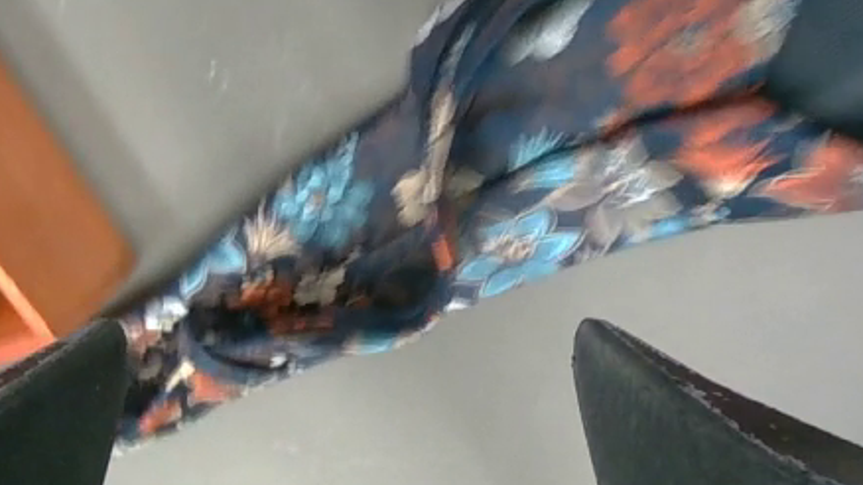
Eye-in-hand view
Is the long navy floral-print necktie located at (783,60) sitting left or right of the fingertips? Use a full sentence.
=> The lateral correction needed for the long navy floral-print necktie located at (783,60) is to the right.
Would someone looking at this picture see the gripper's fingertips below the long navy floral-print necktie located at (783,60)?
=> Yes.
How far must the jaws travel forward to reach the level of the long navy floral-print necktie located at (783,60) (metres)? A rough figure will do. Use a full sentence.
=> The fingertips would come level with the long navy floral-print necktie located at (783,60) after a forward move of 0.05 m.
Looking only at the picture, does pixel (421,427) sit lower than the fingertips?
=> Yes.
